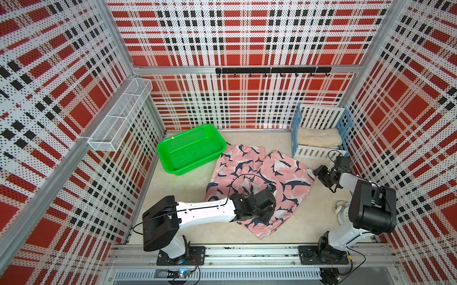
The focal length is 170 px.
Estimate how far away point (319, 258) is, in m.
0.716
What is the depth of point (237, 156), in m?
1.096
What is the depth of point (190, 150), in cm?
113.1
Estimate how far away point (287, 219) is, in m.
0.823
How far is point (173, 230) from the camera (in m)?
0.407
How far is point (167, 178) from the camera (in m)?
0.997
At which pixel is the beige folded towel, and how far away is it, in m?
(311, 138), 1.100 m
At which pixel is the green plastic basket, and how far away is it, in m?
(184, 153), 1.110 m
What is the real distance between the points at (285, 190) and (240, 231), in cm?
32.1
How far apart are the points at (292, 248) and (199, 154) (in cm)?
71.7
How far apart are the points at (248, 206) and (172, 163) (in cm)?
65.3
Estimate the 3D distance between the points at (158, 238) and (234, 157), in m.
0.714
